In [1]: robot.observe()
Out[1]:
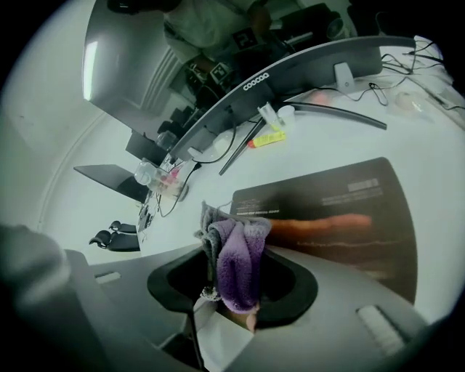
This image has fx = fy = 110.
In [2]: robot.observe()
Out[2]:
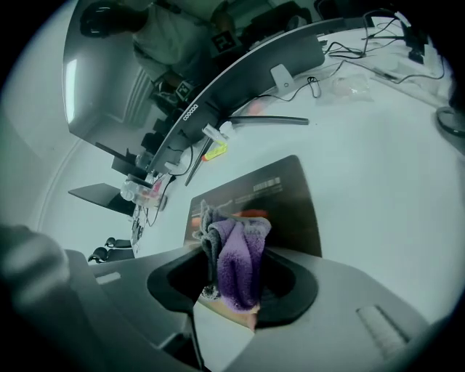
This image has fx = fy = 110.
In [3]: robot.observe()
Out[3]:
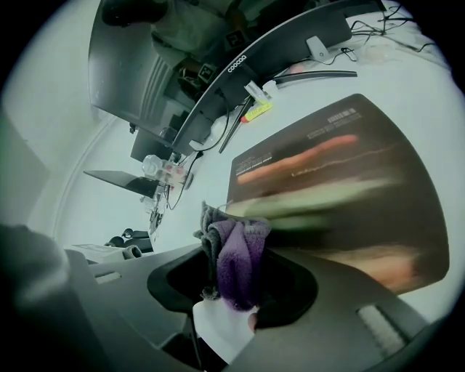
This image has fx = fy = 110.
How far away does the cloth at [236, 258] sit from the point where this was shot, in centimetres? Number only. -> 7
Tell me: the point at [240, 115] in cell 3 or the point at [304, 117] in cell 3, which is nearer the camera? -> point at [304, 117] in cell 3
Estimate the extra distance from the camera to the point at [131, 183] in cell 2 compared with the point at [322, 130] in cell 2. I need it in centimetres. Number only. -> 22
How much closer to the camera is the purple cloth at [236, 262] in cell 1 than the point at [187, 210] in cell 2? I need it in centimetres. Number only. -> 19
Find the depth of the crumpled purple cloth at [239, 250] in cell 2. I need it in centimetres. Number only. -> 8
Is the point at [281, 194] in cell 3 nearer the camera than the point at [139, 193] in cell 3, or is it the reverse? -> point at [281, 194] in cell 3
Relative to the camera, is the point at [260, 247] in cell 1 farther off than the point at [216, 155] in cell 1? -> No
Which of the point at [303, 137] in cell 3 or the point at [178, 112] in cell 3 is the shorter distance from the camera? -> point at [303, 137] in cell 3
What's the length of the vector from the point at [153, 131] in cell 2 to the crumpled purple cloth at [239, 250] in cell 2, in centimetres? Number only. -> 31
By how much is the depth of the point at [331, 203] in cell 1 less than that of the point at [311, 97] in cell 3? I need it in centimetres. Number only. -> 3
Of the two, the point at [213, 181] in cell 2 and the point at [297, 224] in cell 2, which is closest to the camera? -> point at [297, 224] in cell 2
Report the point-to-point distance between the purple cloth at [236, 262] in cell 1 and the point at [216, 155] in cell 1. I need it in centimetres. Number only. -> 33
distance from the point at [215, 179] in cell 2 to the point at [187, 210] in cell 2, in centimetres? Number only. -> 11
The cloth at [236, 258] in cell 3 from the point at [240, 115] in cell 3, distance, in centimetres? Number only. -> 29
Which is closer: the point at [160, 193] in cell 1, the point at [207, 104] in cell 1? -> point at [207, 104] in cell 1
